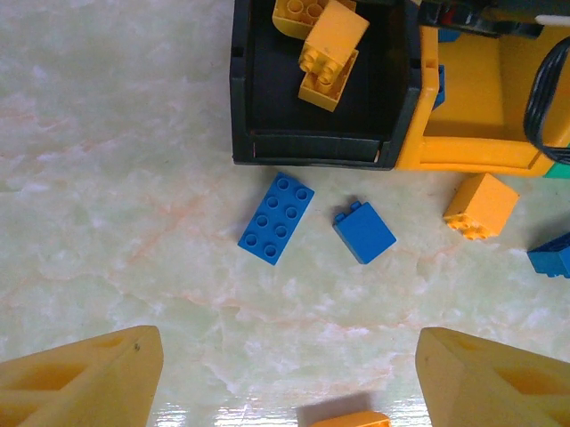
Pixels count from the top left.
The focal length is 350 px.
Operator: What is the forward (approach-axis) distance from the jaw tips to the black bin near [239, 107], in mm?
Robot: Still 160mm.
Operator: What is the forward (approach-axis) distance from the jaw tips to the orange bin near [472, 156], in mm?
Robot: Still 181mm.
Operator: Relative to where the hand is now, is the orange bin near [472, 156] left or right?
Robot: Right for the orange bin near [472, 156].
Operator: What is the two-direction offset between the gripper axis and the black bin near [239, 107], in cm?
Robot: The gripper should go 3.4cm left and 2.3cm up.
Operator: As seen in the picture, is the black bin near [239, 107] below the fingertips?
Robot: No.
